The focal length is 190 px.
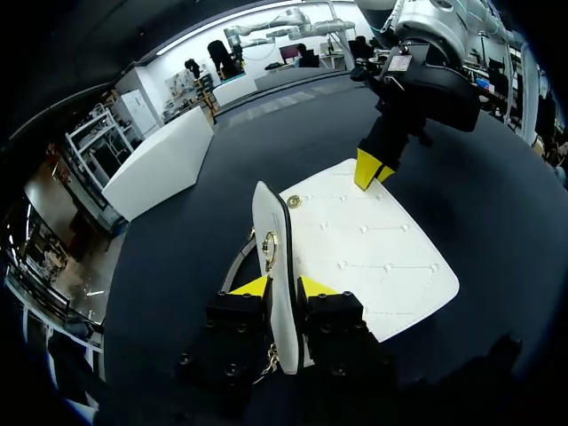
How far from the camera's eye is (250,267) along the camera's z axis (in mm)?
237

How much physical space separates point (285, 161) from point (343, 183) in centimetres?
19.8

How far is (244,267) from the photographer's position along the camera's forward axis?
24.1 cm

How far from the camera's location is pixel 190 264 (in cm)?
27.3

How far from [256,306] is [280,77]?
1.903 meters

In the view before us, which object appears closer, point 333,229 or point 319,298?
point 319,298

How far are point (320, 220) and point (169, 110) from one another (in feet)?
19.420

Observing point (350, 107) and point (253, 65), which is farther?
point (253, 65)

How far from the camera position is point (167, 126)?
583 millimetres

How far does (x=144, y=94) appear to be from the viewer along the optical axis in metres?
3.294

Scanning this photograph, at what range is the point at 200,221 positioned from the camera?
339 mm

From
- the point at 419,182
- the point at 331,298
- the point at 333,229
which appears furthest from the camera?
the point at 419,182

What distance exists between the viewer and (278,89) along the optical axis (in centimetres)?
104.1

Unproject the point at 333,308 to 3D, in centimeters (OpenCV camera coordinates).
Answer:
(2.3, 4.5, 7.7)

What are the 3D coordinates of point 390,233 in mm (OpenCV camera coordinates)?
(101, 21, 155)

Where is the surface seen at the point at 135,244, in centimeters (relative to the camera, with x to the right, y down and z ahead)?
(-38.6, 8.5, 37.2)

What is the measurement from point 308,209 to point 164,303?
0.267 meters

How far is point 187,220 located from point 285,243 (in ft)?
0.992

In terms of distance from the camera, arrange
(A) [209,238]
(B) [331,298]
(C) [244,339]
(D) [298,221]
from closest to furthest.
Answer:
(C) [244,339] → (B) [331,298] → (D) [298,221] → (A) [209,238]

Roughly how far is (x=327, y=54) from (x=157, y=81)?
186.84 inches

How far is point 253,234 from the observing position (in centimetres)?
26.9

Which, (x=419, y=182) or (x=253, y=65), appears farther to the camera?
(x=253, y=65)

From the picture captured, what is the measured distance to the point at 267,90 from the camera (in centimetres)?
112.0
